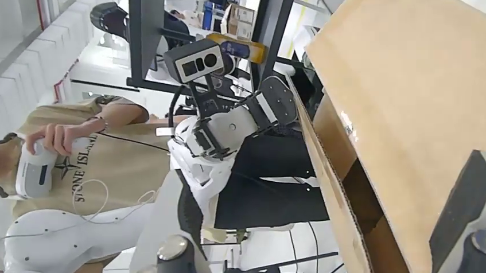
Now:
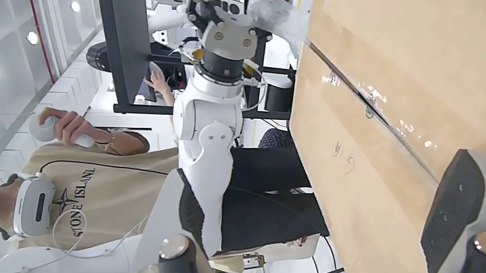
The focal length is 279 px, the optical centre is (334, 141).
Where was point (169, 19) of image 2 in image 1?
out of view
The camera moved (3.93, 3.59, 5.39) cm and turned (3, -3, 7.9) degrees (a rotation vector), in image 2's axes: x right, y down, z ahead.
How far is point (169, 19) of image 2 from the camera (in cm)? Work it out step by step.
Same point in image 1: out of view, so can't triangulate
Estimated depth ~ 134.6 cm
